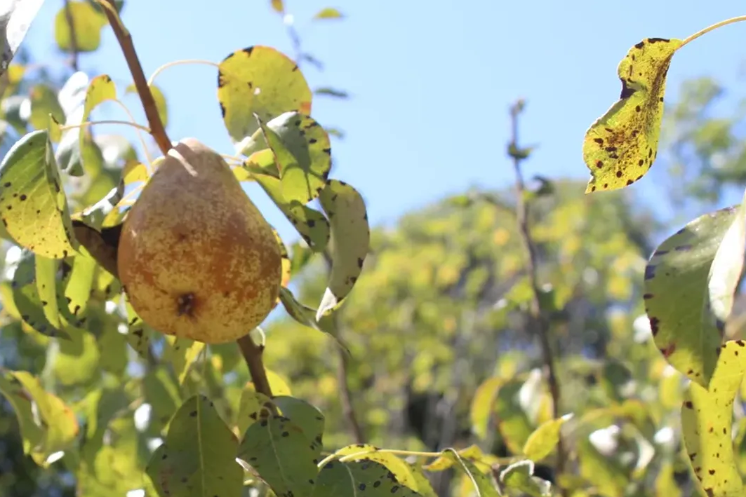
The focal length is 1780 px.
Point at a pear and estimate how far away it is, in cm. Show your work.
Pixel: (199, 249)
Opposite edges: (177, 145), (218, 341)
Size in the image = √((218 - 177)² + (341 - 145)²) = 200 px
Real size ≈ 7.6 cm
Depth = focal length · real size / size in the image = 1780 · 7.6 / 200 = 67.6 cm
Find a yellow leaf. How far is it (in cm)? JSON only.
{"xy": [718, 430], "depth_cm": 60.1}
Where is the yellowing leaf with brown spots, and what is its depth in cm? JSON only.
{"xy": [697, 289], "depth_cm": 56.0}
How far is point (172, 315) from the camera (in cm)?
67.8
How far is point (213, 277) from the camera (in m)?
0.670
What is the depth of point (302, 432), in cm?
67.9
